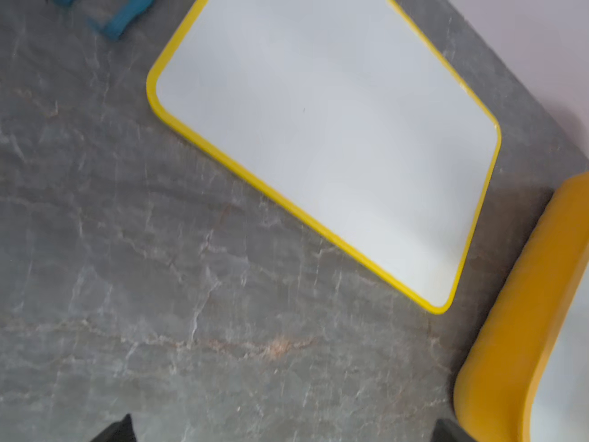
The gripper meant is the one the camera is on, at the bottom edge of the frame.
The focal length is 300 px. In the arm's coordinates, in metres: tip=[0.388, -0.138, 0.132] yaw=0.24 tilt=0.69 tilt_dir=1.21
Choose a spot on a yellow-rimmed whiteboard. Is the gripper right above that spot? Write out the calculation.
Yellow-rimmed whiteboard: at (313, 91)
Going straight down, the gripper lands at: (199, 364)
Offset right in the image ≈ 0.082 m
Offset up in the image ≈ 0.190 m
Image right, in the arm's axes = (cos(yaw), sin(yaw)) = (cos(0.24), sin(0.24)) = (0.971, 0.238)
Image up, in the arm's axes = (-sin(yaw), cos(yaw)) = (-0.238, 0.971)
Move = offset right * image right + offset up * image up = 0.082 * (0.971, 0.238) + 0.190 * (-0.238, 0.971) = (0.034, 0.204) m
New position = tip + move = (0.388, -0.138) + (0.034, 0.204) = (0.422, 0.066) m
Distance to move = sqrt(0.034^2 + 0.204^2) = 0.207 m
Lined up (within 0.02 m)? 0.207 >= 0.02, so no
